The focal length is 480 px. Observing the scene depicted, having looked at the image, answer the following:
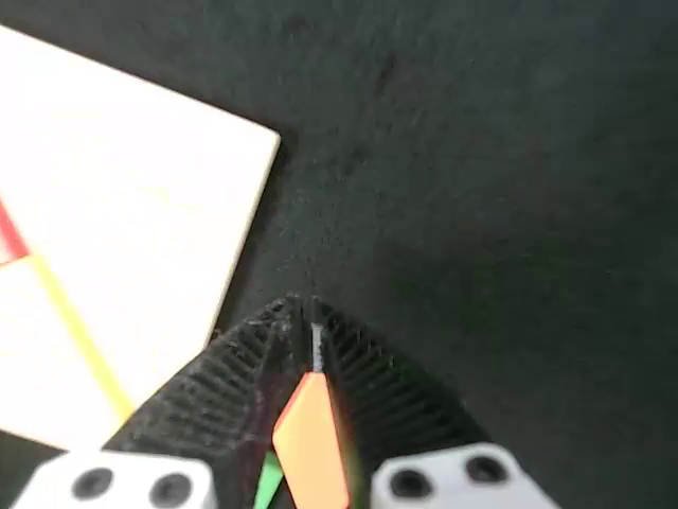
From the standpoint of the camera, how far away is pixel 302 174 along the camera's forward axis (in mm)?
150

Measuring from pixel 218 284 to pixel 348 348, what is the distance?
6.0 cm

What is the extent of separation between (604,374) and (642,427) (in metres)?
0.027

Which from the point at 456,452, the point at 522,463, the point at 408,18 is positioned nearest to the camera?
the point at 456,452

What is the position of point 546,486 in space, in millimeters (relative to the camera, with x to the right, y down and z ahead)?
(78, 87, 176)

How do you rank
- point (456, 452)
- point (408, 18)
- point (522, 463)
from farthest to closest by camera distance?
point (522, 463) > point (408, 18) > point (456, 452)

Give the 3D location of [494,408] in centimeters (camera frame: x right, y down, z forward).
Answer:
(5.6, 5.6, 16.9)

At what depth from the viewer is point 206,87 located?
0.473 ft

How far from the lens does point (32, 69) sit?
14.1cm

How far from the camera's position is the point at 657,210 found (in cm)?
15.7

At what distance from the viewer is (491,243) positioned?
15.6cm

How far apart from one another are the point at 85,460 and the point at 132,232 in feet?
0.282

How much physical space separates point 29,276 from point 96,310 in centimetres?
2.3

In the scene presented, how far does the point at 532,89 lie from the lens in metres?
0.148

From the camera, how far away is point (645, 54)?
14.7cm

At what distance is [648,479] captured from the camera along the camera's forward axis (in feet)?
0.582

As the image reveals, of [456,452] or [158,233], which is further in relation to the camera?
[158,233]

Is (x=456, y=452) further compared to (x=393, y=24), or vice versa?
(x=393, y=24)

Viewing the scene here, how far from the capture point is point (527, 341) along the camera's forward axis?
0.164 m

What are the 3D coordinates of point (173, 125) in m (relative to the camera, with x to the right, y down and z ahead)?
(-0.048, -0.036, 0.145)

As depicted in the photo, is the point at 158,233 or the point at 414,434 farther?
the point at 158,233

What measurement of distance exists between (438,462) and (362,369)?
3.1 cm

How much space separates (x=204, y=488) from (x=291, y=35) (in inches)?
4.75
